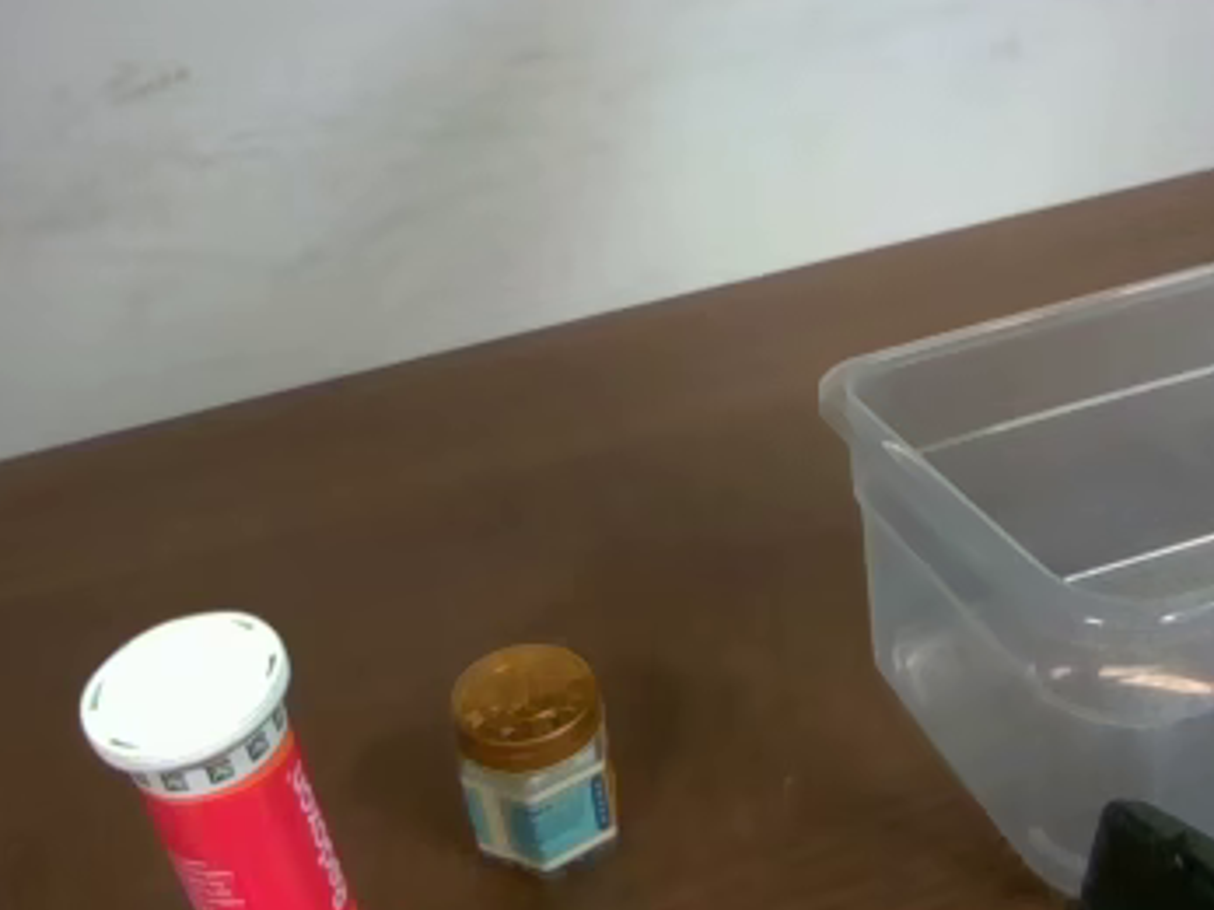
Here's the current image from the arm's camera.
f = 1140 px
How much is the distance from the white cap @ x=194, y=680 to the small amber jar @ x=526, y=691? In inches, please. 5 inches
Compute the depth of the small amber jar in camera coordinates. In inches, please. 12 inches
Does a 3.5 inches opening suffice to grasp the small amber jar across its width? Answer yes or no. yes
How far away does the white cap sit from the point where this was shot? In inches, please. 7 inches
